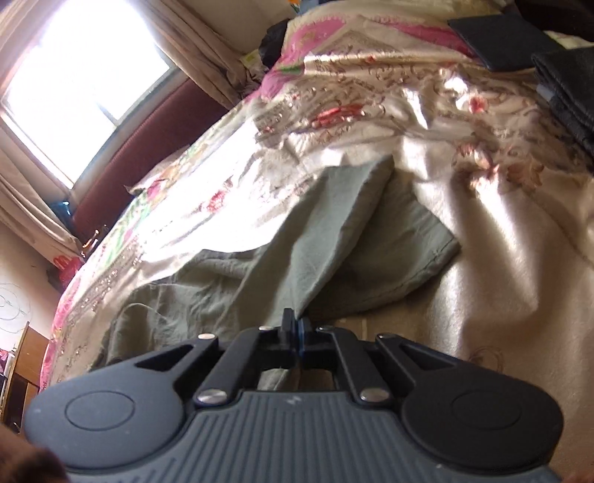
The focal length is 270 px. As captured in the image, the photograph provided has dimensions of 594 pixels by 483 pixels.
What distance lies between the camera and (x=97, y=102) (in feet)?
5.455

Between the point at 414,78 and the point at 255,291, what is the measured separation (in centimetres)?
38.2

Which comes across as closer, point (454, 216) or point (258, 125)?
point (454, 216)

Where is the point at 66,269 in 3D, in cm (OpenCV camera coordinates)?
(-203.0, 17.8, 186.8)

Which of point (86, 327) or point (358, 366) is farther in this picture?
point (86, 327)

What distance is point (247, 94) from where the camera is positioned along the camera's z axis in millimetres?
1791

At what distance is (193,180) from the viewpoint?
68.6 centimetres

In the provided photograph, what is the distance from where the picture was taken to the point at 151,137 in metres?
1.776

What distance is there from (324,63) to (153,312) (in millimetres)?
589

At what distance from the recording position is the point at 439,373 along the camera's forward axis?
2.39 inches

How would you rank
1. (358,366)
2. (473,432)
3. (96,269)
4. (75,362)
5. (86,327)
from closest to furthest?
(473,432), (358,366), (75,362), (86,327), (96,269)

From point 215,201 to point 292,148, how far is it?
0.182 metres

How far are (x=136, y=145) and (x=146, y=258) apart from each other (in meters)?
1.704

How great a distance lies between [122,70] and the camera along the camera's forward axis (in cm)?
162.9

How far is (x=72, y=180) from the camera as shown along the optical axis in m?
1.891

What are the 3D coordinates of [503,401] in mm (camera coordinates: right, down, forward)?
(51, 37, 45)

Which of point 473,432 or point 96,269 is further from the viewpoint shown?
point 96,269

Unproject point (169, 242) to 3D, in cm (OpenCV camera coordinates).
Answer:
(-25.1, -1.5, 52.7)

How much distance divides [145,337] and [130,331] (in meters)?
0.024

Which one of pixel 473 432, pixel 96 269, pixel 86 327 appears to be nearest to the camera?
pixel 473 432

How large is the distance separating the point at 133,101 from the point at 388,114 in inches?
91.56

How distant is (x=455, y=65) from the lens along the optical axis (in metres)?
0.264

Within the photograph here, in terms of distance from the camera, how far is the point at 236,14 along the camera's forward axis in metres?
1.517
